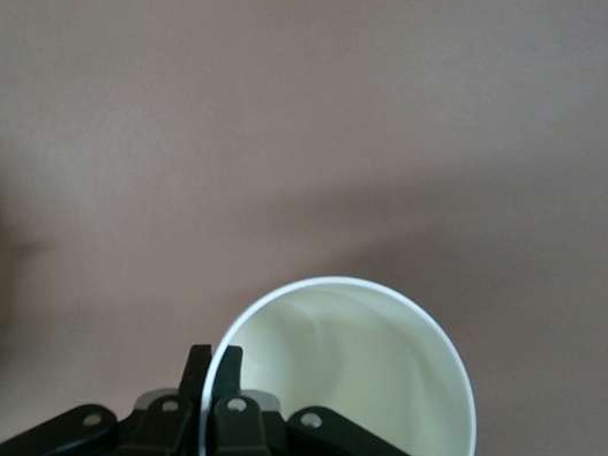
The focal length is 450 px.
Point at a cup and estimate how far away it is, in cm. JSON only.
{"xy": [345, 345], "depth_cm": 19.5}
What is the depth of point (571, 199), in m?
0.34
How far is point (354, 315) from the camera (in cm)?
19.0
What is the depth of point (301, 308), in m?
0.20
